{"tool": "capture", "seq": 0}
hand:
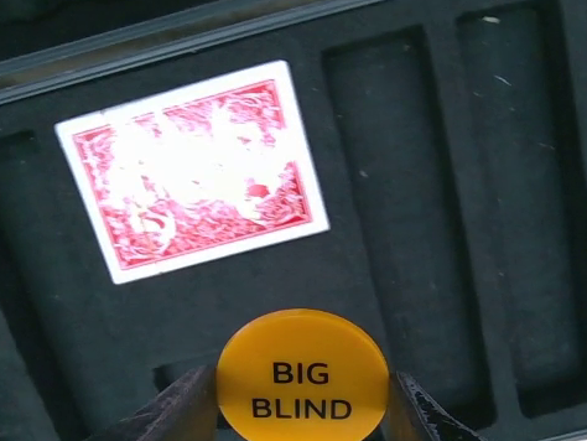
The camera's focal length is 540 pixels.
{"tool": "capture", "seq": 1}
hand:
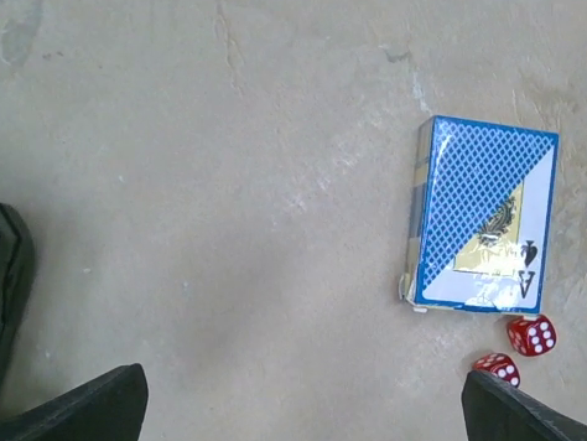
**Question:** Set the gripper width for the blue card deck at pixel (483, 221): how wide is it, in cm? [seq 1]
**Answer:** 6.9 cm

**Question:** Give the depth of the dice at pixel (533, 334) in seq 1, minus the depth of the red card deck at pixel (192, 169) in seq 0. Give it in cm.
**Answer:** 6.3 cm

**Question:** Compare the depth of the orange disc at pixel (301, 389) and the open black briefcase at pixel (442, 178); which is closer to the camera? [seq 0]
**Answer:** the orange disc

